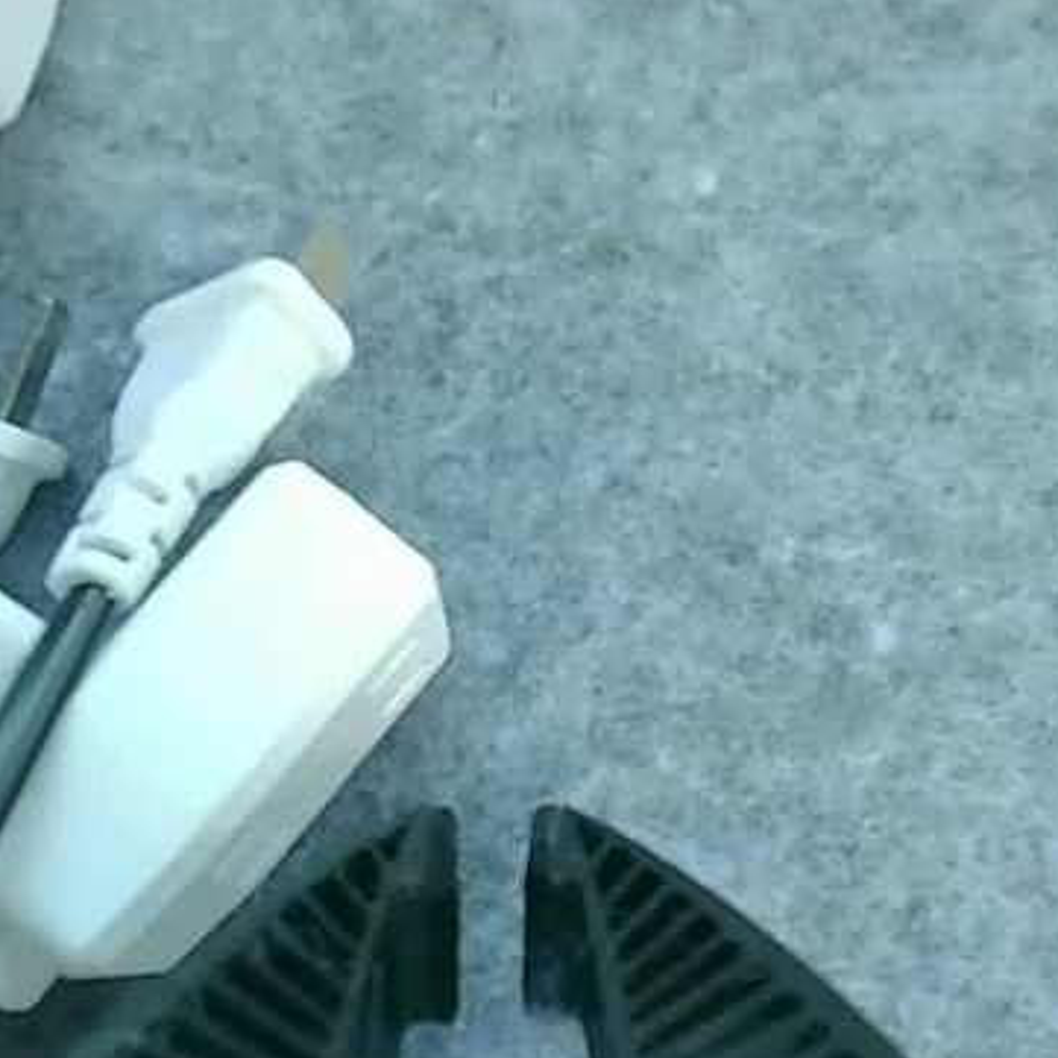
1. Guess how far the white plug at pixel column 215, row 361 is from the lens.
It's 5.2 in away.
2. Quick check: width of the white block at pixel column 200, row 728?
Maybe 1.0 in.
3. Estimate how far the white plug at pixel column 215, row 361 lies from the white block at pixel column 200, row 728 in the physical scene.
It comes to 1.5 in.
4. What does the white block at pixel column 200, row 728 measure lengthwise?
Around 1.8 in long.
